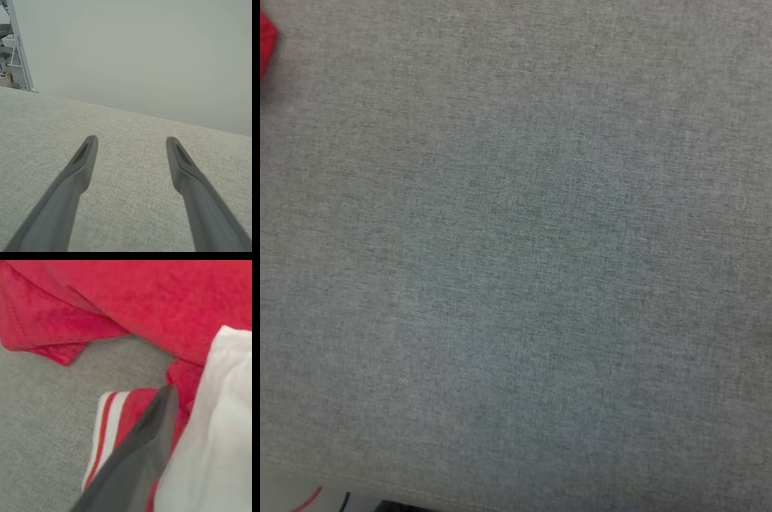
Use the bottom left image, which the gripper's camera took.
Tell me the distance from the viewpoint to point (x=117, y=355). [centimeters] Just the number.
18.9
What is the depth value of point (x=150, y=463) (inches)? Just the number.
3.2
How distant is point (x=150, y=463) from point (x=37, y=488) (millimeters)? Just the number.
124
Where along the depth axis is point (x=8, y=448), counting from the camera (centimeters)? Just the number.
19.9
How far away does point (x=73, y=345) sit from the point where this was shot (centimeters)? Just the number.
19.3
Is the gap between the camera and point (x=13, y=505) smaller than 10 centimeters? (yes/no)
no
